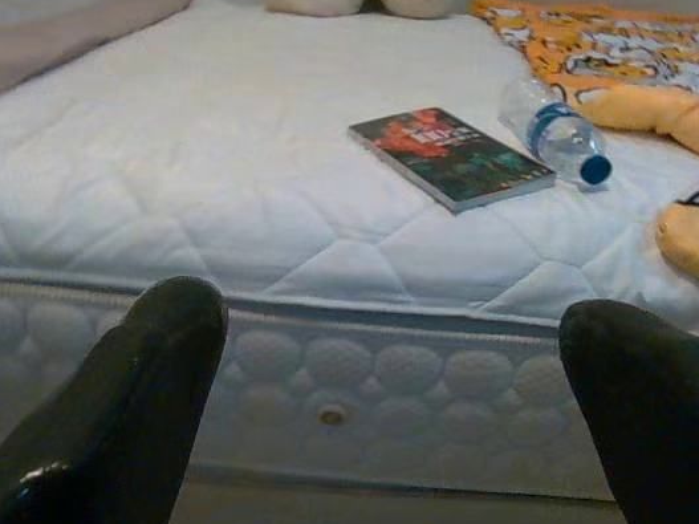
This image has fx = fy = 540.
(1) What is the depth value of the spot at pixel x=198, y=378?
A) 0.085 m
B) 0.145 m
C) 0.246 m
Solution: A) 0.085 m
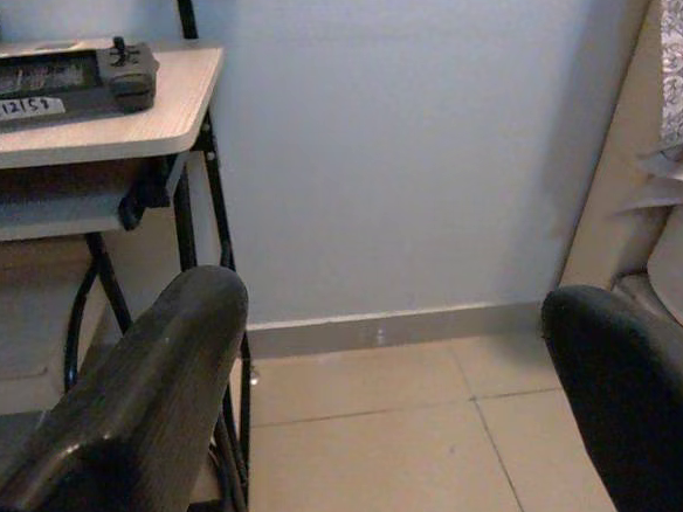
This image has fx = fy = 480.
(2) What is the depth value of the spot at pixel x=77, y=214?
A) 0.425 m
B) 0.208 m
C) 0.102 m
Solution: A) 0.425 m
